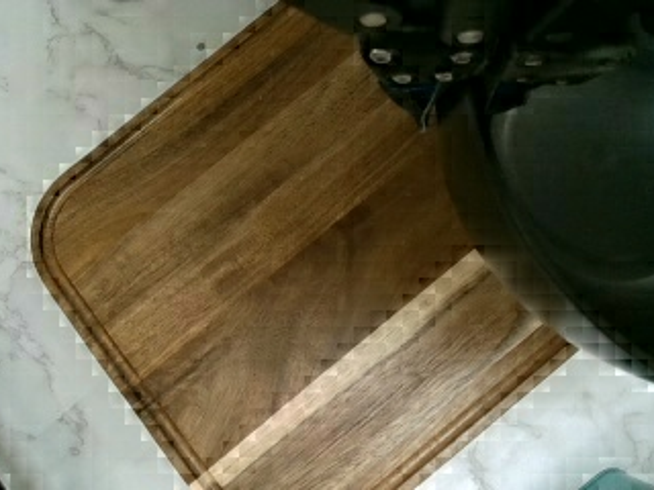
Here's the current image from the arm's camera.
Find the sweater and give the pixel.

I can't find the sweater in this picture.

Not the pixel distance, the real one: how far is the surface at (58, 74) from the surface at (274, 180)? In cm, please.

They're about 18.4cm apart.

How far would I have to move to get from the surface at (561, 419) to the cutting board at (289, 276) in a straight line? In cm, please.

About 20.1cm apart.

